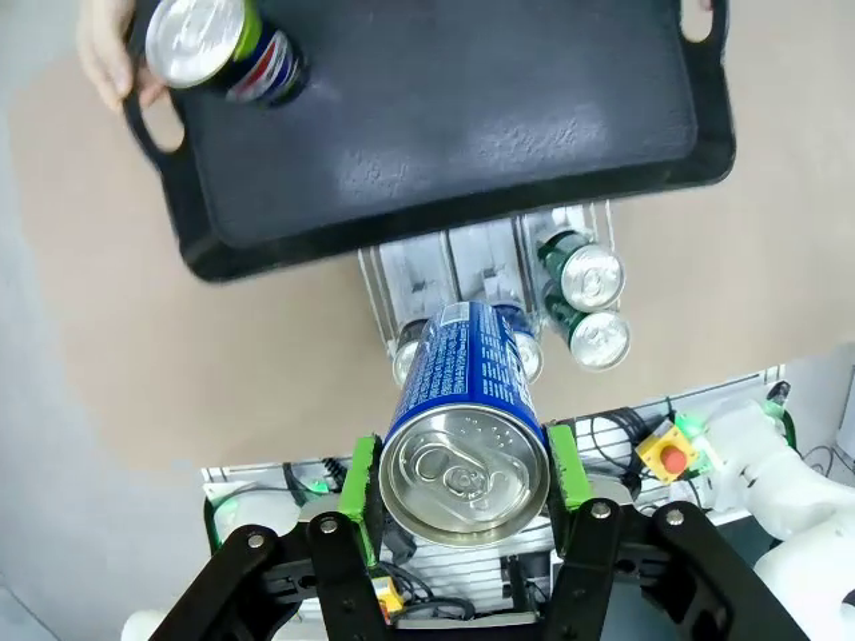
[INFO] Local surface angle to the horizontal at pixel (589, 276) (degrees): 2
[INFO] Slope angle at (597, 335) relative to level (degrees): 1
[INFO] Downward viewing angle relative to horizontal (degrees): 72
